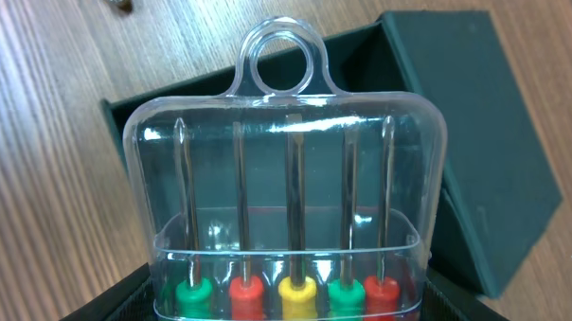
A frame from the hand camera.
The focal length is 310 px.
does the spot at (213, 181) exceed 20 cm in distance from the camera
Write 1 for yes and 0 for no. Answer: 0
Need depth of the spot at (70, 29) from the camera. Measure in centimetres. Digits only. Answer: 24.3
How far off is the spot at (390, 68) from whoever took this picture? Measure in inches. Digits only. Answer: 8.2
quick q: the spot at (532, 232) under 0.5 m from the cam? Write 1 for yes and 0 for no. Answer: 1
